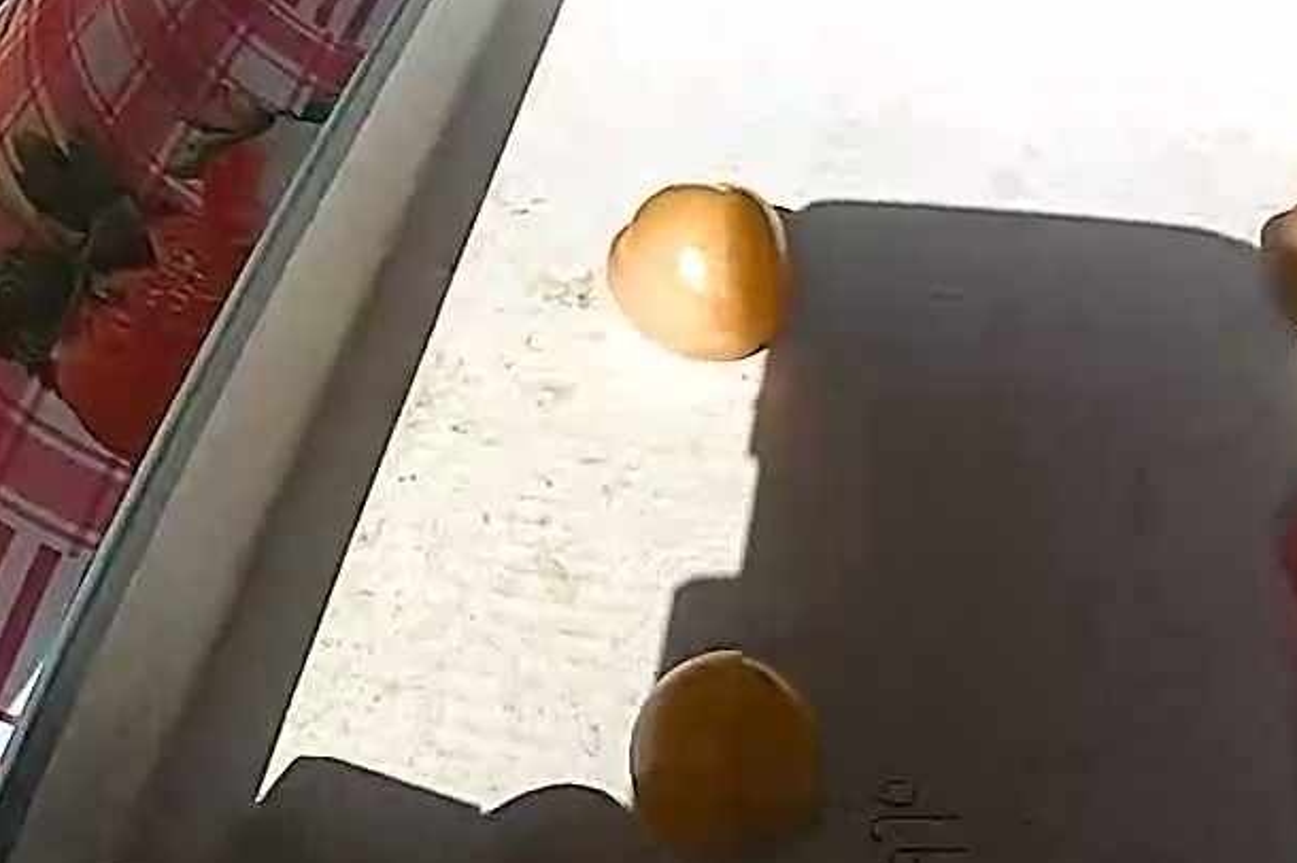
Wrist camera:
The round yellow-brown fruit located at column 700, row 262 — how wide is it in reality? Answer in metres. around 0.025 metres
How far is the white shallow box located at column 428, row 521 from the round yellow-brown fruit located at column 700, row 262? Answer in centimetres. around 4.9 centimetres
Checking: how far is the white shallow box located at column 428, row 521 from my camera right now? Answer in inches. around 6.6 inches
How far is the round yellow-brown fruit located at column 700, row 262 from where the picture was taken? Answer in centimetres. around 16.8 centimetres
